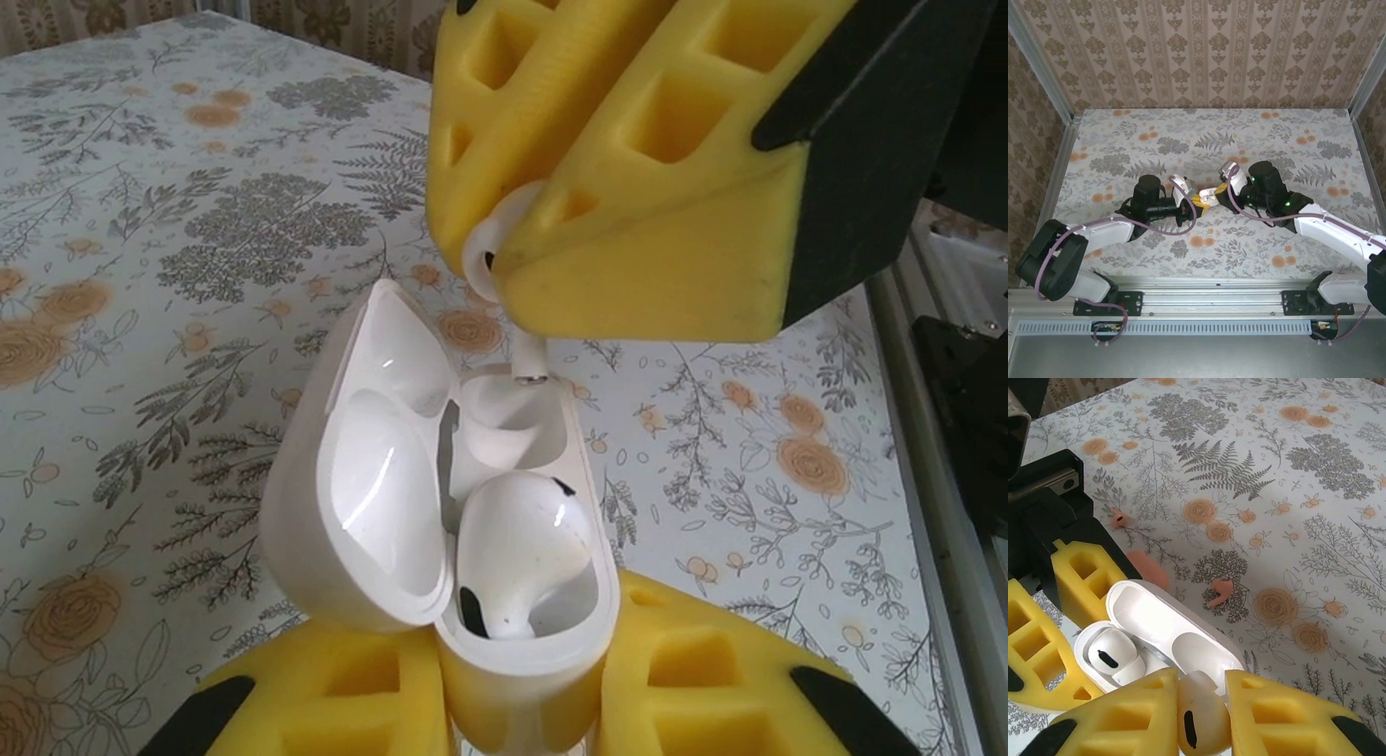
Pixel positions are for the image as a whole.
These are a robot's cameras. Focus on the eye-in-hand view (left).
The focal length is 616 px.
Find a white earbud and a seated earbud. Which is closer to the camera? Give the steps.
White earbud: pixel (485, 252), depth ≈ 8.5 cm
Seated earbud: pixel (521, 567), depth ≈ 6.5 cm
Compare the depths: 6.5 < 8.5
Closer to the camera: seated earbud
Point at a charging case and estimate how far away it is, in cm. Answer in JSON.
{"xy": [394, 505], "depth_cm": 6.7}
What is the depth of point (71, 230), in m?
0.35
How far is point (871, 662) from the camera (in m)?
0.25
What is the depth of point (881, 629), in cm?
26.4
